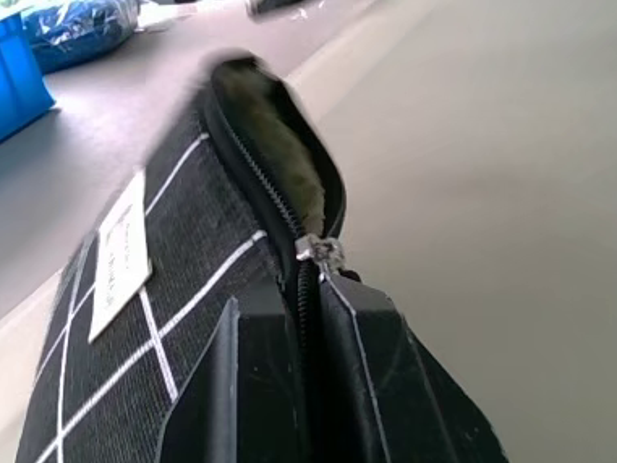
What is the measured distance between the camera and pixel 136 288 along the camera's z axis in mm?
148

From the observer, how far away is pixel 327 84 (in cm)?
42.2

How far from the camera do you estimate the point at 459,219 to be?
256 millimetres

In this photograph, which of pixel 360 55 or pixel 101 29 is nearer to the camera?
pixel 360 55

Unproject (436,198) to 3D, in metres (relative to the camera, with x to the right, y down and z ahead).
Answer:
(0.052, -0.013, 0.272)

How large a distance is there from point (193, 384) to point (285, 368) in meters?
0.011

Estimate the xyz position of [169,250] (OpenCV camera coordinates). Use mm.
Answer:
(-32, 4, 145)

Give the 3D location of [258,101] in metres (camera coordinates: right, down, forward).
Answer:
(-0.012, -0.031, 0.157)

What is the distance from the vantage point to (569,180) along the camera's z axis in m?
0.266

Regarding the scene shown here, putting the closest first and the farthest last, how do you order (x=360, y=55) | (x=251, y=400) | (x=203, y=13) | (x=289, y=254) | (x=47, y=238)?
(x=251, y=400) < (x=289, y=254) < (x=47, y=238) < (x=360, y=55) < (x=203, y=13)

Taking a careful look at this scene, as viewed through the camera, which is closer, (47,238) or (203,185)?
(203,185)

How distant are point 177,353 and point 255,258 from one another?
25 mm

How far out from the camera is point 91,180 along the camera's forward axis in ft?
1.214

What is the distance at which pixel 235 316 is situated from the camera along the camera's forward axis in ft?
0.248

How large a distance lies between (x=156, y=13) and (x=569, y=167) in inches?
23.58

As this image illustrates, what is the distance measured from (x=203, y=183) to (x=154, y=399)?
51 millimetres

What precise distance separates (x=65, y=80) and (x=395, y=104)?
1.166 feet

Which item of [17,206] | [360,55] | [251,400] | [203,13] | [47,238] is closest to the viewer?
[251,400]

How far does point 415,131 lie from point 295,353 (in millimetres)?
274

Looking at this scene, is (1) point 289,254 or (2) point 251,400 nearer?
(2) point 251,400

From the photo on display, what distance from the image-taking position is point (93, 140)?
0.431 metres

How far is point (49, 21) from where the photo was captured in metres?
0.604

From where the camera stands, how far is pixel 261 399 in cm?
6.5
